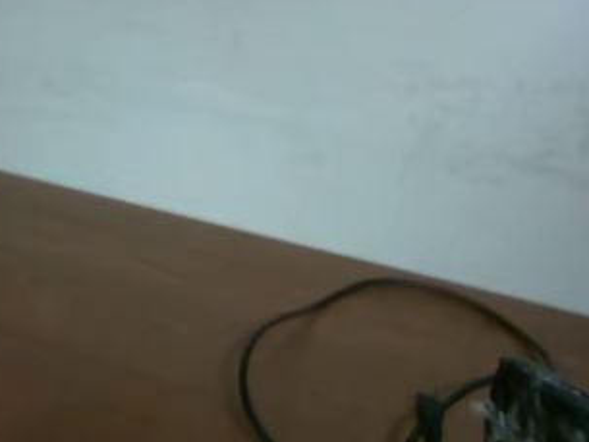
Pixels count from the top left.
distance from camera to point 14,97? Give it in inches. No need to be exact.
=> ~26 inches.
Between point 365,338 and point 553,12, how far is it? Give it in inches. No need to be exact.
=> ~12 inches.
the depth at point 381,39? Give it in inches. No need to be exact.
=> ~23 inches.
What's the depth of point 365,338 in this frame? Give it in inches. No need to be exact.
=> ~21 inches.
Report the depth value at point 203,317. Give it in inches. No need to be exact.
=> ~21 inches.
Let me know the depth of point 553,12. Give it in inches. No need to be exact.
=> ~22 inches.
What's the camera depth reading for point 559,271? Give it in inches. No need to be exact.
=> ~25 inches.
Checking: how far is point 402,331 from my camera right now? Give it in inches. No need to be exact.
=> ~22 inches.
